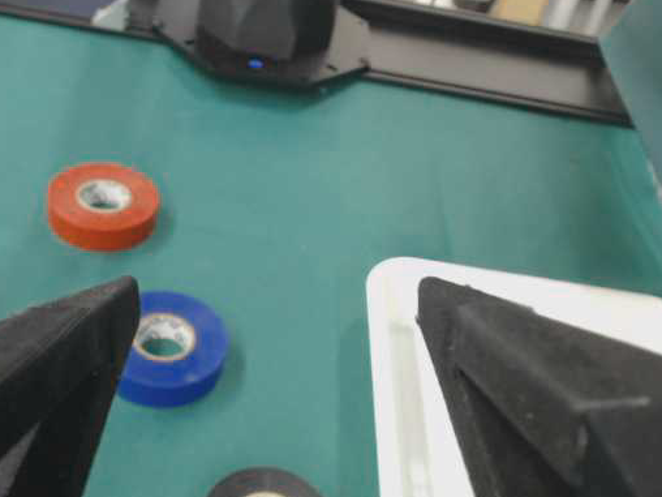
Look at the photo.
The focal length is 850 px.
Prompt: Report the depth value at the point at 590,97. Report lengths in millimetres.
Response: About 869 millimetres.

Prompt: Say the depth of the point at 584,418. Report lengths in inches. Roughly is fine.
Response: I'd say 3 inches.

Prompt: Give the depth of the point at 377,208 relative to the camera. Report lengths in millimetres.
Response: It's roughly 649 millimetres from the lens.

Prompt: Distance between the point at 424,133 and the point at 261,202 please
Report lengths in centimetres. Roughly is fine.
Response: Roughly 20 centimetres in a straight line.

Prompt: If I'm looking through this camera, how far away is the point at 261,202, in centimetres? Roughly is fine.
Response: Approximately 62 centimetres.

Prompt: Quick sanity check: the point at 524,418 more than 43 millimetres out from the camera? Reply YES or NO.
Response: YES

